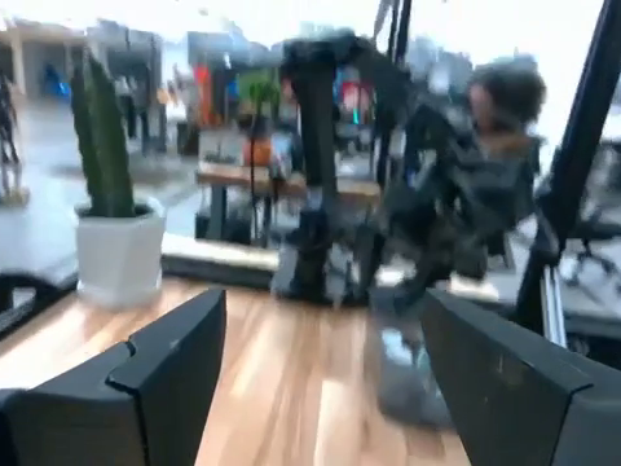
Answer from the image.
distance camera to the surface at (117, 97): 0.58 metres
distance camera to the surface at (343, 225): 0.70 metres
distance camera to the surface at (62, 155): 5.15 metres
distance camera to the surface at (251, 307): 0.68 metres
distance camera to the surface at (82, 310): 0.61 metres
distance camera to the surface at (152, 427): 0.06 metres
